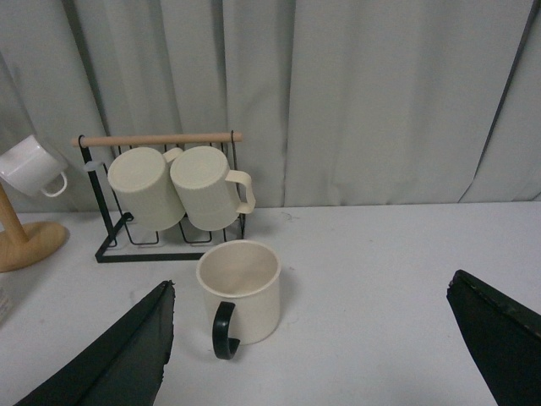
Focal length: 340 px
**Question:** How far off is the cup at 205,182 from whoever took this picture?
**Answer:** It's about 0.417 m away.

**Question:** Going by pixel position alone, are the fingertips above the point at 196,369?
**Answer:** Yes.

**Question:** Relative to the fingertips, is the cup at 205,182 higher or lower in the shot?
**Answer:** In the shot, the cup at 205,182 appears higher than the fingertips.

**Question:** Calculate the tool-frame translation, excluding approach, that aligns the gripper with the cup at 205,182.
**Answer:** It's 0.089 m to the left and 0.112 m down.

